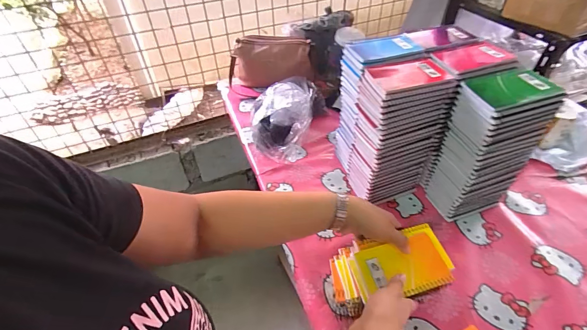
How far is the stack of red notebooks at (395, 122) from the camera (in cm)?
66.1
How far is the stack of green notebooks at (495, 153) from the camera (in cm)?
61.8
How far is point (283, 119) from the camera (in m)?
0.744
